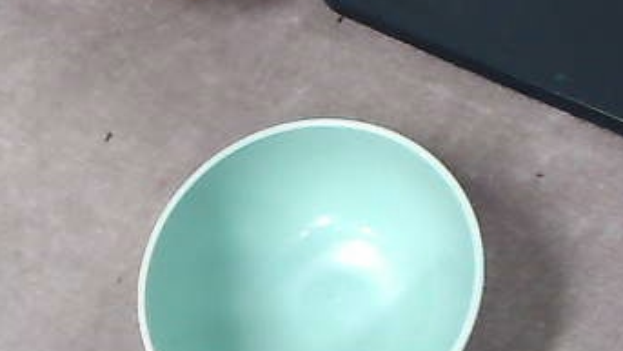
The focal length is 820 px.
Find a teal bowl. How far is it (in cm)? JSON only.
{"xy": [311, 282], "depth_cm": 33.3}
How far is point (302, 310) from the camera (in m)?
0.331
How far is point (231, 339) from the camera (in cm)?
32.5
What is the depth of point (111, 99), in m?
0.407
